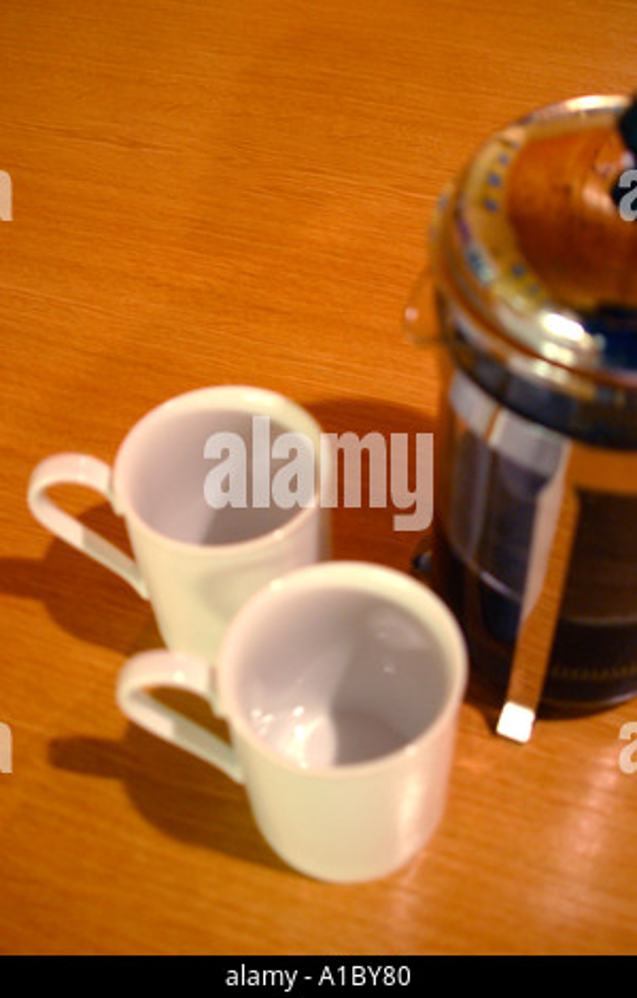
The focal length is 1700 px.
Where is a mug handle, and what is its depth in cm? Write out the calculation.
Pixel: (69, 523)
Edges: (45, 459), (143, 597)
Size in pixels = √((143 - 45)² + (597 - 459)²) = 169 px
Physical size ≈ 5.7 cm
Distance = focal length × physical size / size in pixels = 1700 × 5.7 / 169 = 57.3 cm
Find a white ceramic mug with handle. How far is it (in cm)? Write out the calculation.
Pixel: (325, 712)
Edges: (228, 631), (440, 814)
Size in pixels = √((440 - 228)² + (814 - 631)²) = 280 px
Physical size ≈ 8.7 cm
Distance = focal length × physical size / size in pixels = 1700 × 8.7 / 280 = 52.8 cm
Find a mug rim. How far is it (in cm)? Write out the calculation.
Pixel: (362, 584)
Edges: (217, 682), (459, 631)
Size in pixels = √((459 - 217)² + (682 - 631)²) = 247 px
Physical size ≈ 7.5 cm
Distance = focal length × physical size / size in pixels = 1700 × 7.5 / 247 = 51.6 cm
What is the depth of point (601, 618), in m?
0.524
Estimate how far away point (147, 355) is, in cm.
68.4
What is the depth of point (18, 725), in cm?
58.2
